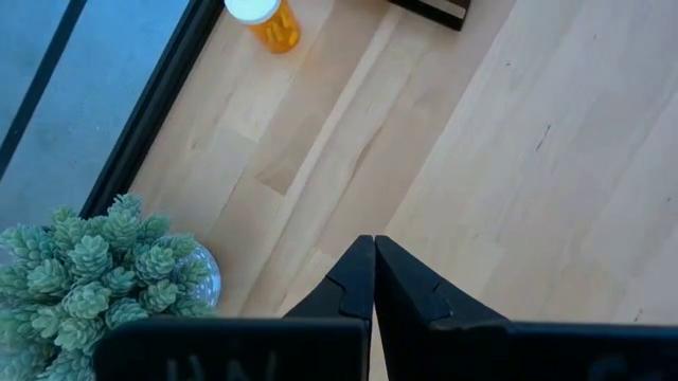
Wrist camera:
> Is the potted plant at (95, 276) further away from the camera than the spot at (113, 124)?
No
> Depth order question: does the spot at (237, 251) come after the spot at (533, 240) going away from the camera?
Yes
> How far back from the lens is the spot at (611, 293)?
Maybe 26.6 cm.
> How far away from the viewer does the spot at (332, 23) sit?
31.2 cm from the camera.
